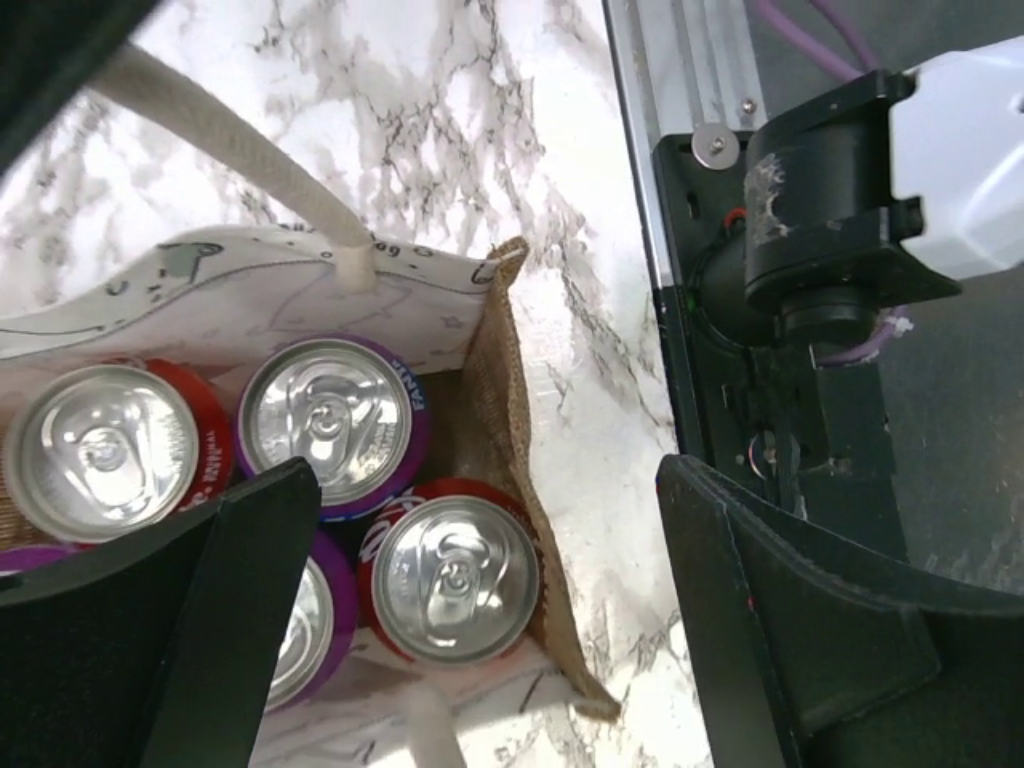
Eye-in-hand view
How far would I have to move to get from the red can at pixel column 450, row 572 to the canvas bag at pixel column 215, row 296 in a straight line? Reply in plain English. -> About 0.112 metres apart.
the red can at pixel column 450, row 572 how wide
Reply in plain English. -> Approximately 0.059 metres.
